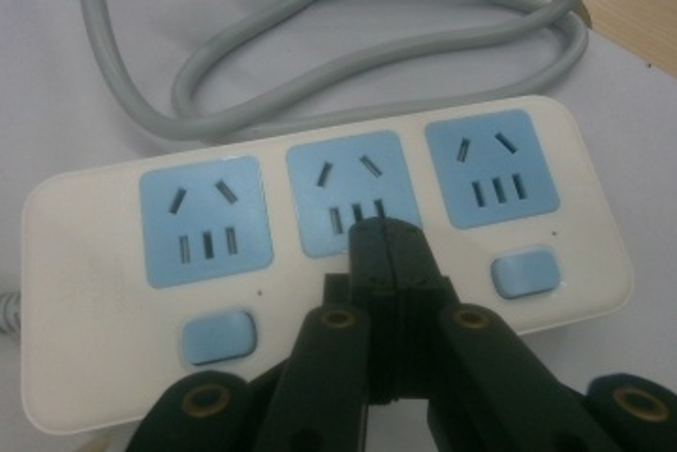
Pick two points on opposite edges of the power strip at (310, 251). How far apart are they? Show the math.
Physical size ≈ 16.4 cm
Edges: (24, 313), (601, 189)
Size in the image = sqrt((601 - 24)^2 + (313 - 189)^2) = 590 px
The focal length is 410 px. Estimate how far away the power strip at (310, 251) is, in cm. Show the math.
Depth = focal length * physical size / size in the image = 410 * 16.4 / 590 = 11.4 cm
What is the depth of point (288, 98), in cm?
15.2
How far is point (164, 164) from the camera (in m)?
0.117
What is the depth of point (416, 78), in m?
0.164
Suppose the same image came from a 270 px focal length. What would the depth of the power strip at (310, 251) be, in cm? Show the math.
Depth = focal length * physical size / size in the image = 270 * 16.4 / 590 = 7.5 cm
